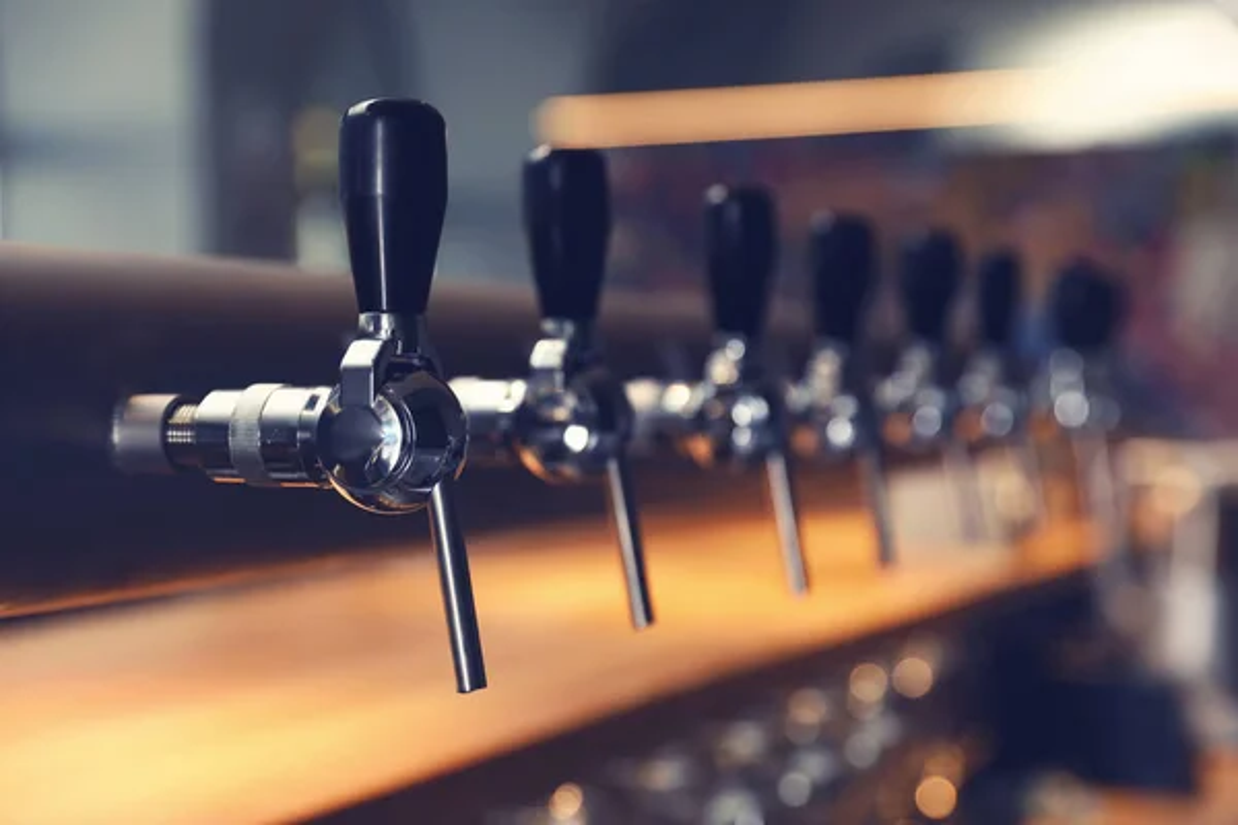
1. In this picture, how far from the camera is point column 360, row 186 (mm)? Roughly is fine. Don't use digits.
eight hundred eighty-three millimetres
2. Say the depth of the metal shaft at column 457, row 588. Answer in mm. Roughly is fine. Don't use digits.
nine hundred seven millimetres
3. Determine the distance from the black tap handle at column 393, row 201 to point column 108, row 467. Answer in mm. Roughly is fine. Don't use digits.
one hundred eighty-four millimetres
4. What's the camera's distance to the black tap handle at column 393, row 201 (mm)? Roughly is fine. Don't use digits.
eight hundred eighty-one millimetres
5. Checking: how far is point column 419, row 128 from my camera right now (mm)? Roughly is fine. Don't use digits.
eight hundred seventy-eight millimetres
